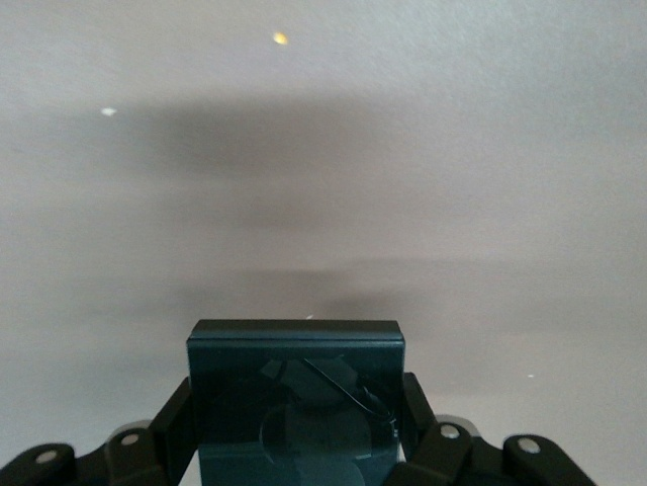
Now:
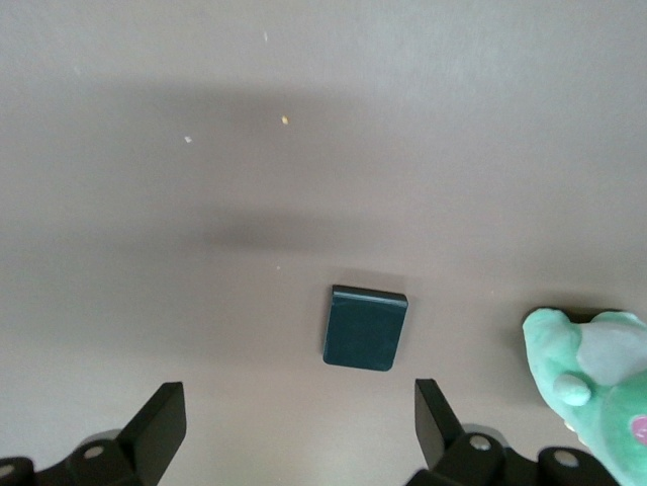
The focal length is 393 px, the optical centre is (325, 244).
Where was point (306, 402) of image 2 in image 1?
out of view
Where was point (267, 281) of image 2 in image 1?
hidden
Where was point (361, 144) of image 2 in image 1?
[430, 59]
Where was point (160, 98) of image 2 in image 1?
[29, 36]
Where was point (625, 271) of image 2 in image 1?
out of view
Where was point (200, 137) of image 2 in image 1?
[121, 101]
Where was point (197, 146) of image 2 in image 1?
[120, 120]
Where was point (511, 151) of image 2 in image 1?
out of view
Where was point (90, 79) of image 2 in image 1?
out of view
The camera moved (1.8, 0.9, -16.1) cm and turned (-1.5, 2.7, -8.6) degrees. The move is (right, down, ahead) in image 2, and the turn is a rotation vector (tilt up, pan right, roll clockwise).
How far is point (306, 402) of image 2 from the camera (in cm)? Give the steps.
Same point in image 1: out of view, so can't triangulate
Depth ≈ 43.2 cm
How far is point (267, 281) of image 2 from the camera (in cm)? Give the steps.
Same point in image 1: hidden, so can't triangulate
Depth ≈ 37.6 cm
